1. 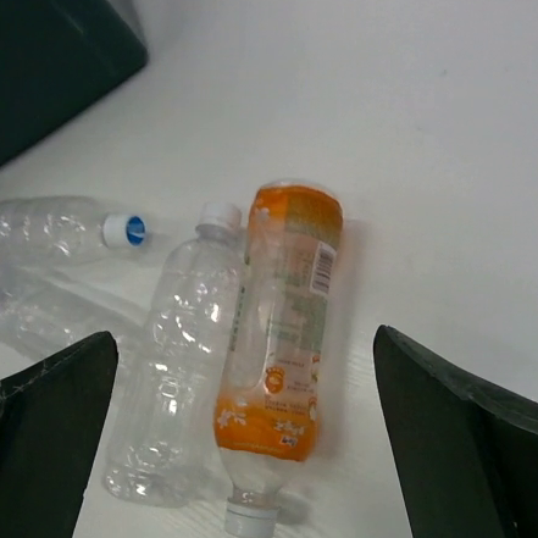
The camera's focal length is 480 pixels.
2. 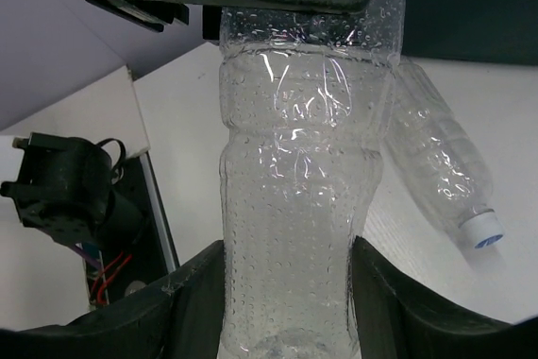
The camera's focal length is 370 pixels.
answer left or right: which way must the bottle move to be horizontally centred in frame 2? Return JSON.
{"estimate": "left"}
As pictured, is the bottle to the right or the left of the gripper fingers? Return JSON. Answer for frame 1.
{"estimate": "left"}
